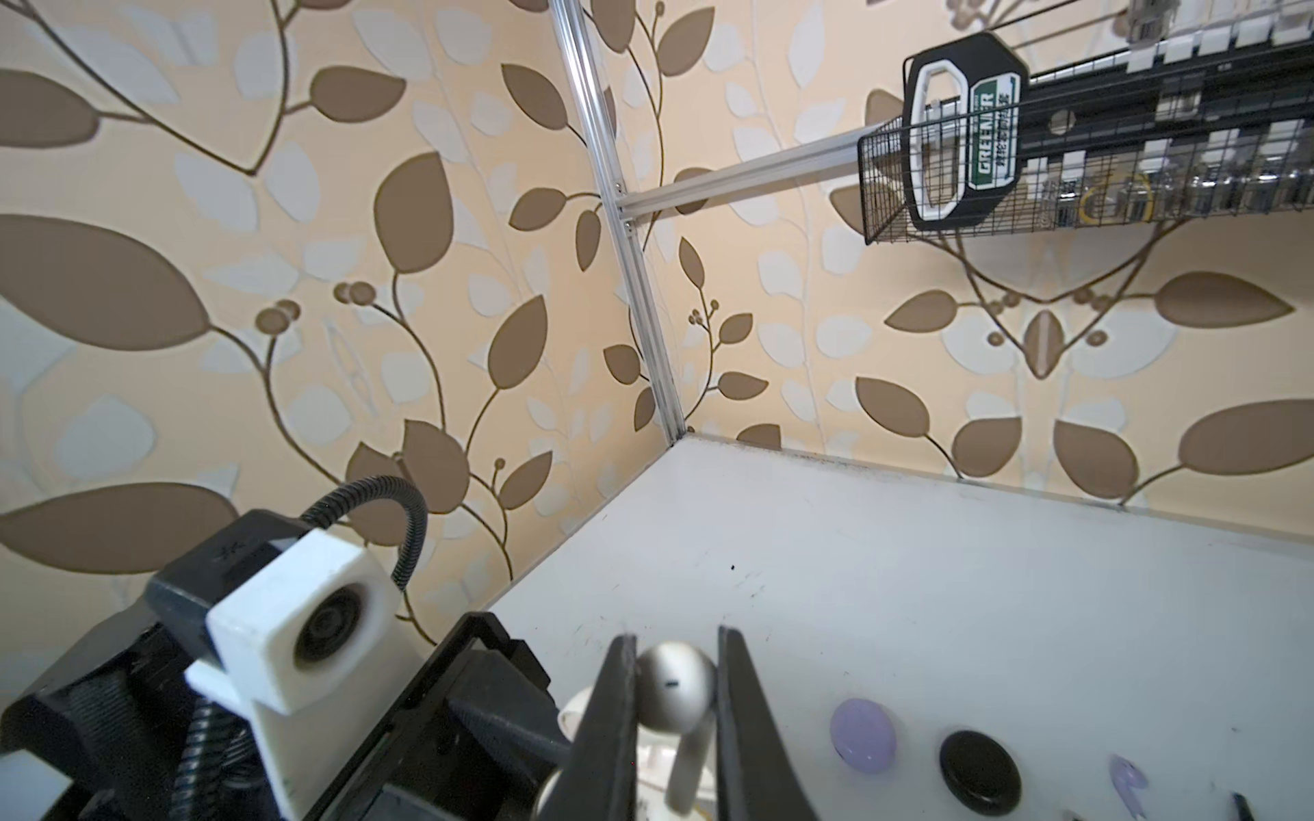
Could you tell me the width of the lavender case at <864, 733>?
Approximately 4.9 centimetres.
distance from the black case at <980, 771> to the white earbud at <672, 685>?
Approximately 38.1 centimetres.
